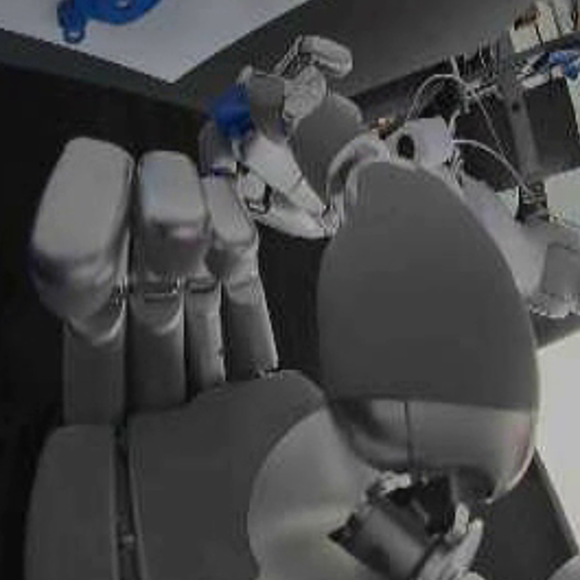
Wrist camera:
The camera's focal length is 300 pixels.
<question>Is point column 211, row 62 farther from the camera than point column 158, row 25? Return a boolean.</question>
<answer>True</answer>
<question>Measure the straight-line distance from point column 436, row 38 to point column 33, row 14. [centimetres]</question>
<answer>55.5</answer>
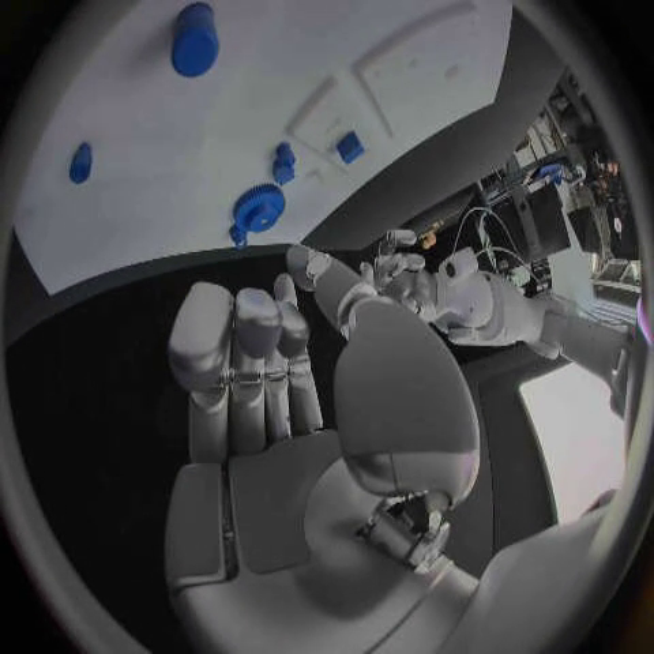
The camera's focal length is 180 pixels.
<question>Is point column 203, row 245 farther from the camera than the gear located at column 255, row 210? Return a boolean.</question>
<answer>True</answer>
<question>Measure the straight-line distance from point column 217, row 149 to the gear located at column 255, row 210. [centimetres]</question>
<answer>7.2</answer>
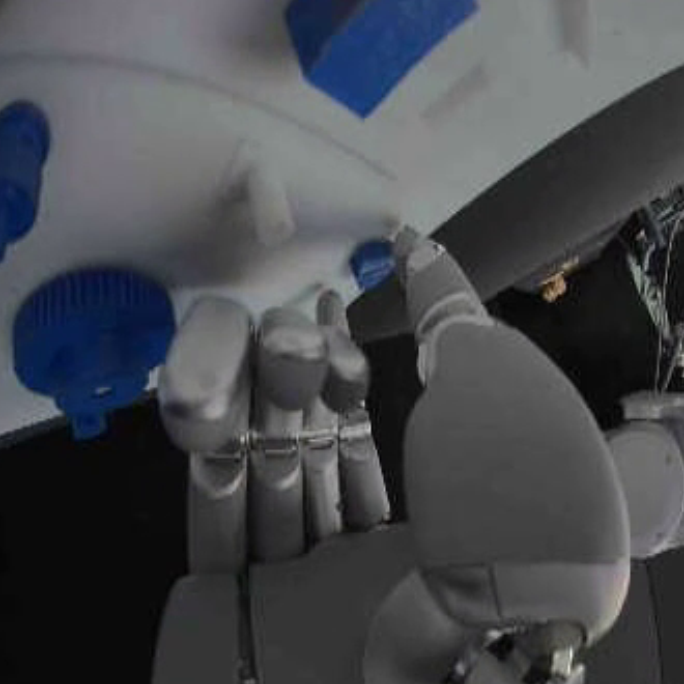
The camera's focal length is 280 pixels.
<question>Is point column 293, row 285 farther from the camera than point column 220, row 243? Return a boolean.</question>
<answer>True</answer>
<question>Measure the straight-line distance from point column 220, row 243 to point column 293, row 285. [centimetres]</question>
<answer>5.4</answer>
